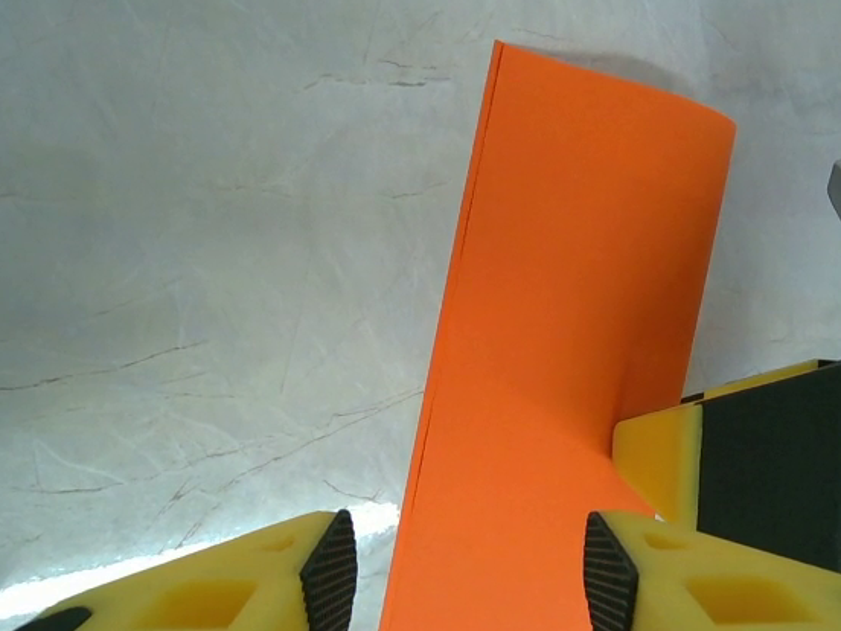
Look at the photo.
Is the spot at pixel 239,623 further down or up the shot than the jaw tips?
down
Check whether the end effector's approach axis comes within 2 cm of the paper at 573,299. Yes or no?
no
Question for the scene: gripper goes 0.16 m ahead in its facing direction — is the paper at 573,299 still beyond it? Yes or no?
no
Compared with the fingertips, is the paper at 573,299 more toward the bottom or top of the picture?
top
